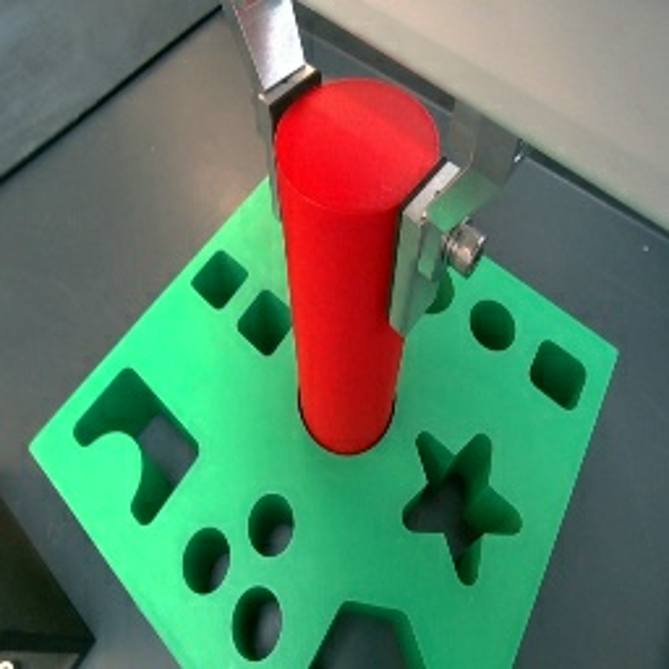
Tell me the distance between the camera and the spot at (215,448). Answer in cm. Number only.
20.6
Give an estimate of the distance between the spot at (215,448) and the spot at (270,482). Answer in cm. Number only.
3.2
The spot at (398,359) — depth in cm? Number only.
17.4
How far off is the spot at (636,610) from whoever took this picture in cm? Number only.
22.2
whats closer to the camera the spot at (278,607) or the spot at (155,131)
spot at (278,607)
